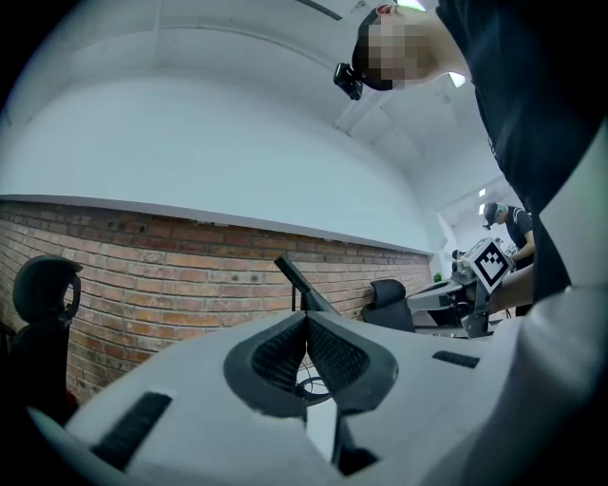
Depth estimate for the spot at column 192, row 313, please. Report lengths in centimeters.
44.1

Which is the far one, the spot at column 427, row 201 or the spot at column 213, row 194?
spot at column 427, row 201

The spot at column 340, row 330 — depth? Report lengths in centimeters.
7.6

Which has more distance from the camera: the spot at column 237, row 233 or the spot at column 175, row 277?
spot at column 237, row 233

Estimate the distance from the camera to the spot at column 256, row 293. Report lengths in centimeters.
59.9

